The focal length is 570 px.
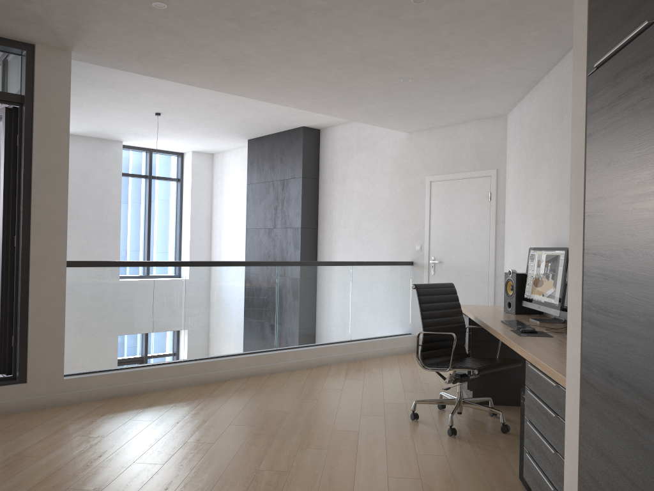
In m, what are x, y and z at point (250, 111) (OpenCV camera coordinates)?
(-1.01, -1.75, 7.40)

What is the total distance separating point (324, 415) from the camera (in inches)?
166

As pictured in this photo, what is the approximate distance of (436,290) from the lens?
4290 mm

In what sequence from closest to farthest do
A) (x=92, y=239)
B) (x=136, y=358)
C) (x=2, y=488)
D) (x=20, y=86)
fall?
(x=2, y=488), (x=20, y=86), (x=136, y=358), (x=92, y=239)

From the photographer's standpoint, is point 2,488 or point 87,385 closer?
point 2,488

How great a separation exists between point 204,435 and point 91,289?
1.63 meters

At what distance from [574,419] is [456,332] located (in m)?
2.18

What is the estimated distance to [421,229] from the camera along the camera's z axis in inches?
272

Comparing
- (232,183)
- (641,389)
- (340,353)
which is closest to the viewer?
(641,389)

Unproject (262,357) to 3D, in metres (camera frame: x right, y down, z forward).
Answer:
(-0.63, 1.08, 5.48)

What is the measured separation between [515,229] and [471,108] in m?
1.32

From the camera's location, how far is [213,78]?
494 cm

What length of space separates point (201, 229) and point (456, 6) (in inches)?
320

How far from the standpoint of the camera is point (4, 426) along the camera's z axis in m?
3.79

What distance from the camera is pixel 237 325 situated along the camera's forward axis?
541 cm

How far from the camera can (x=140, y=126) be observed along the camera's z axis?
27.8 ft

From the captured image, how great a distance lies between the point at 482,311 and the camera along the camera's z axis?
4.66m

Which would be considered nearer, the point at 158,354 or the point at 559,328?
the point at 559,328

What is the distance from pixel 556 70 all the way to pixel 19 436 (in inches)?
181

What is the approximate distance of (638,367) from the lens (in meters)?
1.63

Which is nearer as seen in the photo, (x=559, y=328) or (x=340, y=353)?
(x=559, y=328)

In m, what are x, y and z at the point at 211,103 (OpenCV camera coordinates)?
(-1.44, -1.76, 7.04)

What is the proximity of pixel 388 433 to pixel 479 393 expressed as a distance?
1.13 meters
